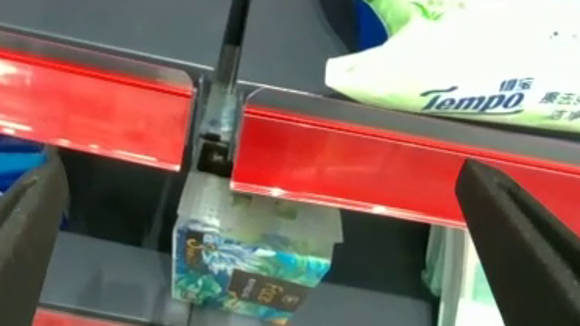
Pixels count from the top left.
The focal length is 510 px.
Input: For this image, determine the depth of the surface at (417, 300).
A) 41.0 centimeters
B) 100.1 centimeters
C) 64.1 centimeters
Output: C
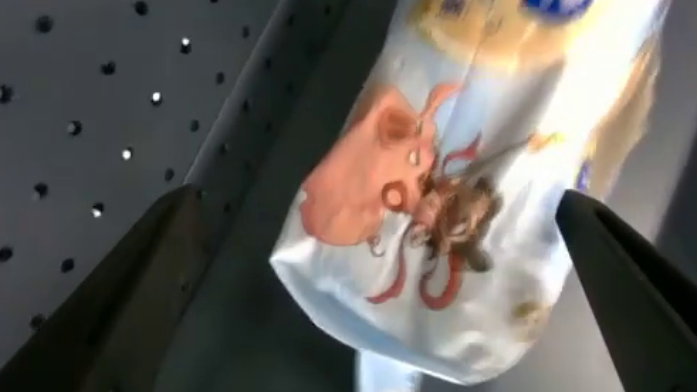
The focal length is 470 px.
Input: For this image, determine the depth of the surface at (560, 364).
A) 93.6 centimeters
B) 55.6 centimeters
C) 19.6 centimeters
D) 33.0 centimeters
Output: C
